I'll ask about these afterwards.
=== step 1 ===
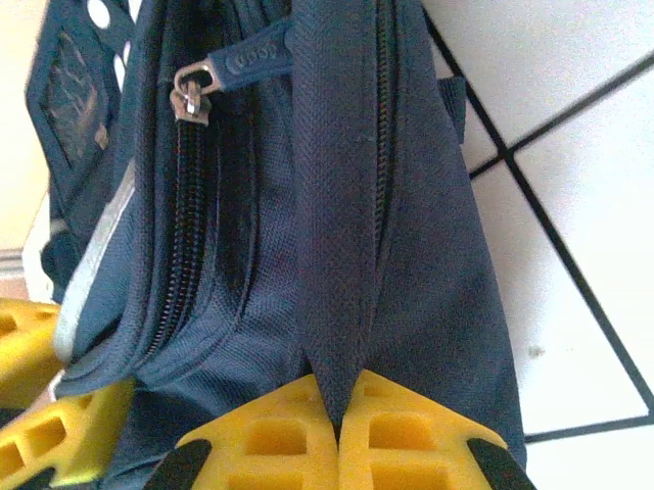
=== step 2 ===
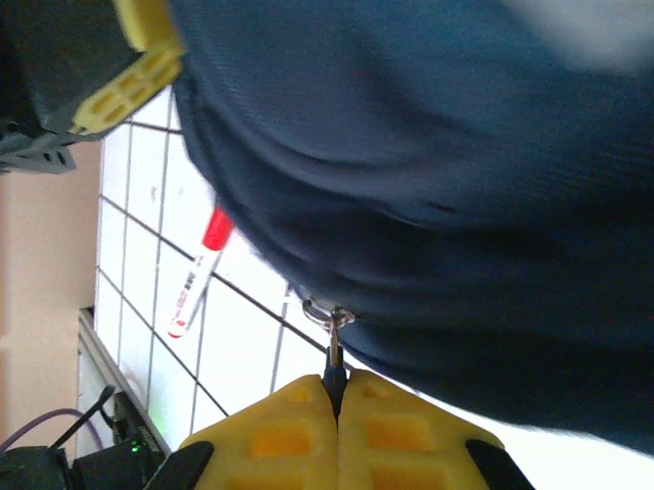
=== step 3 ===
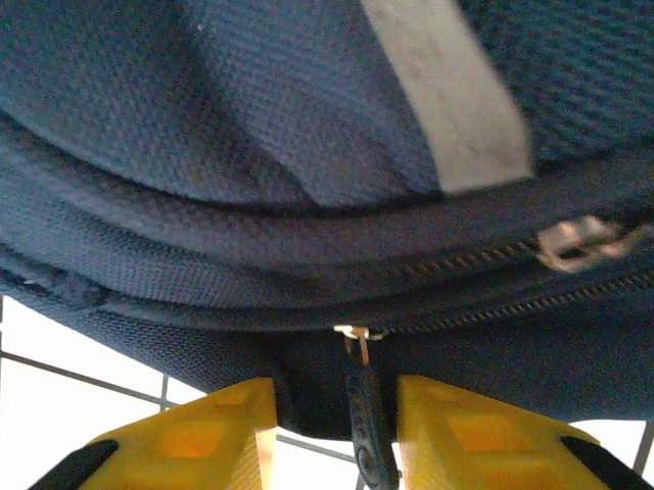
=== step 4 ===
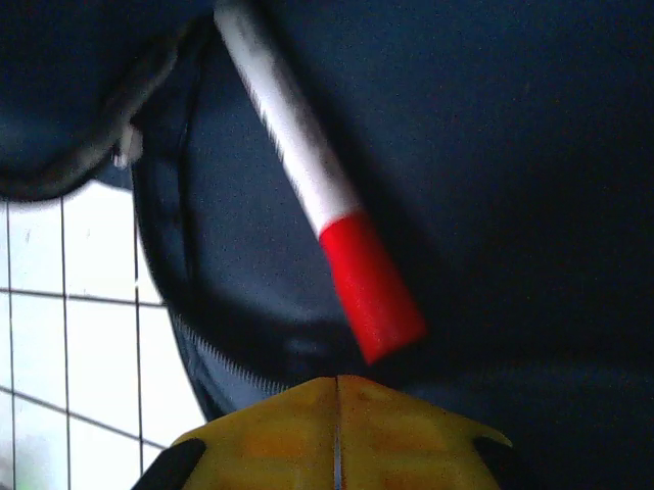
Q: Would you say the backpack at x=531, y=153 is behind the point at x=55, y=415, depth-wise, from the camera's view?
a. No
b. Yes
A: a. No
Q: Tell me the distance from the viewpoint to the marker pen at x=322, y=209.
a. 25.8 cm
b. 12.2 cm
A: b. 12.2 cm
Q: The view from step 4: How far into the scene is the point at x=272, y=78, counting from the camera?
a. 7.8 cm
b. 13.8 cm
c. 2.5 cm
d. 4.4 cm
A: b. 13.8 cm
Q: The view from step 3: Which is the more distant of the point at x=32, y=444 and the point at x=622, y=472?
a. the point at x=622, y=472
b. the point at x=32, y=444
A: b. the point at x=32, y=444
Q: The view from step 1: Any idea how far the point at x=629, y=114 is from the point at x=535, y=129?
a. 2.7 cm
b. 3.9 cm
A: a. 2.7 cm
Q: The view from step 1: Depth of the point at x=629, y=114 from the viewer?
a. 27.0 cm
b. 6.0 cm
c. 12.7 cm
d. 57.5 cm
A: c. 12.7 cm
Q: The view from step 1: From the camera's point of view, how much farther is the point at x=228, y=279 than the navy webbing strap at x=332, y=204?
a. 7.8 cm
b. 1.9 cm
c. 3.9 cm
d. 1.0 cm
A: c. 3.9 cm
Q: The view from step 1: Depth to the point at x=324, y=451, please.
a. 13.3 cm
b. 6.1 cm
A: b. 6.1 cm
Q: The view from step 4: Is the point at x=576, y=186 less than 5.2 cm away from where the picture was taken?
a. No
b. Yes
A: a. No
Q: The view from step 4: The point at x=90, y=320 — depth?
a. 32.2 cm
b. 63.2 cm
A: a. 32.2 cm
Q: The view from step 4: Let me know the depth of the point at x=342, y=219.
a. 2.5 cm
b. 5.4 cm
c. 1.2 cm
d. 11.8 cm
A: d. 11.8 cm
